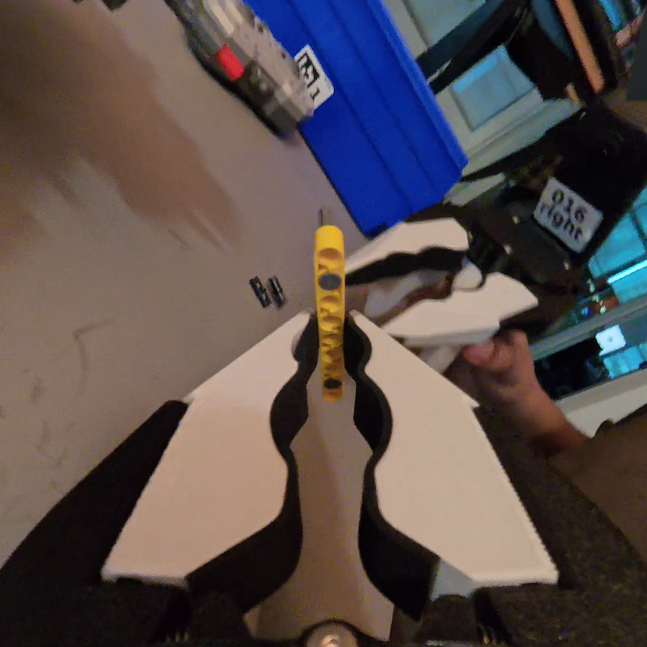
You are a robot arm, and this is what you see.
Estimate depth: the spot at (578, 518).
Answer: 0.068 m
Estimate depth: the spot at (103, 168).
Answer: 0.198 m
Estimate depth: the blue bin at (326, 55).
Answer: 0.393 m
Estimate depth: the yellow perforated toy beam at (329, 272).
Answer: 0.118 m
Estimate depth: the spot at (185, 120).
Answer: 0.271 m
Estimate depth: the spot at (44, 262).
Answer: 0.153 m
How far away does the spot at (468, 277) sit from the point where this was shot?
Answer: 0.274 m
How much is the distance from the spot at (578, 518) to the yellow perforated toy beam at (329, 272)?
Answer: 0.076 m
